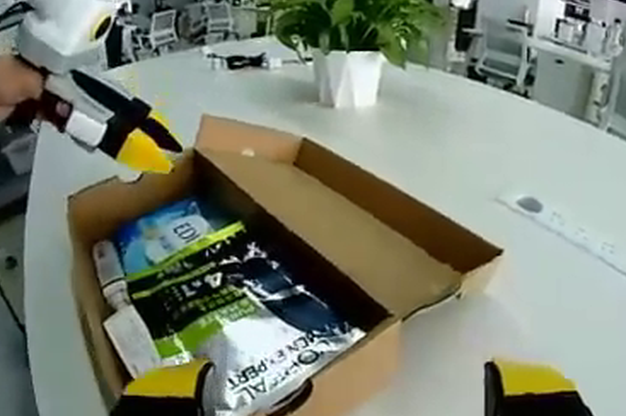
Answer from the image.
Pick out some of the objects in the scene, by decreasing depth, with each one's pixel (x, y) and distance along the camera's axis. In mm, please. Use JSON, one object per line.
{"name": "white office chair", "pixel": [220, 26], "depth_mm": 4904}
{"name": "white office chair", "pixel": [162, 34], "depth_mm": 4359}
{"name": "white office chair", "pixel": [504, 57], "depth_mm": 2815}
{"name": "white tube", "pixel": [110, 273], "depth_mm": 280}

